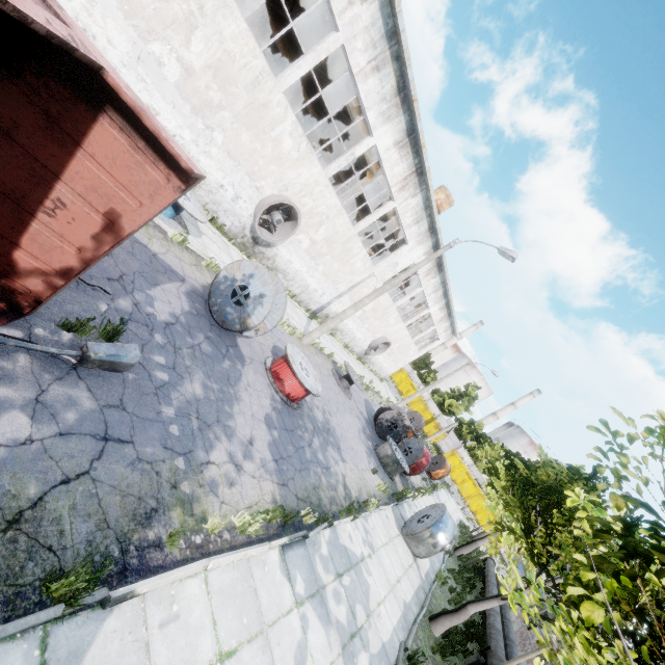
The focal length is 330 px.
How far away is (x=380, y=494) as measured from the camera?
13.8 m

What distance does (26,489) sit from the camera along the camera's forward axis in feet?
11.2

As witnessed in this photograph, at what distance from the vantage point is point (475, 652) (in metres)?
13.0

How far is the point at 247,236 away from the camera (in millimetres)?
15969

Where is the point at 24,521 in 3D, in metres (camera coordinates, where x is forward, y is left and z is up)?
(3.26, 3.02, -1.85)

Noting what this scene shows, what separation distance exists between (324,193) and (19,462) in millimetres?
15046

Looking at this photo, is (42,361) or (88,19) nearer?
(42,361)

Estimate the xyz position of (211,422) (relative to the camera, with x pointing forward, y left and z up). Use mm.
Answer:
(6715, 2445, -1815)

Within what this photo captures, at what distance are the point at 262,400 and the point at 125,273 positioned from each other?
179 inches

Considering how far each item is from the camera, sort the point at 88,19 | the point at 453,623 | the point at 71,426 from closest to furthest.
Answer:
1. the point at 71,426
2. the point at 88,19
3. the point at 453,623

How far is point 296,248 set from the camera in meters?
17.9

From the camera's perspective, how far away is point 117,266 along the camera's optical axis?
273 inches

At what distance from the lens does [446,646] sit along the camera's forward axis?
388 inches

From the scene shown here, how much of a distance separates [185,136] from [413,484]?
21392mm

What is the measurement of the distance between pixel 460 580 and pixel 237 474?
1570 cm

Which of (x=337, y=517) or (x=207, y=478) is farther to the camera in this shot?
(x=337, y=517)

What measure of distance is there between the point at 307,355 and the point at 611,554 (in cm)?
1425

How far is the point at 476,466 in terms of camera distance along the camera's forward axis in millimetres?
51469

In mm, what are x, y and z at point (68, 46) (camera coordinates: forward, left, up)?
(2506, 1993, 2157)

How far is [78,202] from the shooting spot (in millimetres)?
3750

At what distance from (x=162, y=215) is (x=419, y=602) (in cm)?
1490

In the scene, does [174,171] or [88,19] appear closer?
[174,171]

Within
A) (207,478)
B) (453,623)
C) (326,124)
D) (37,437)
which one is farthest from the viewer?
(326,124)
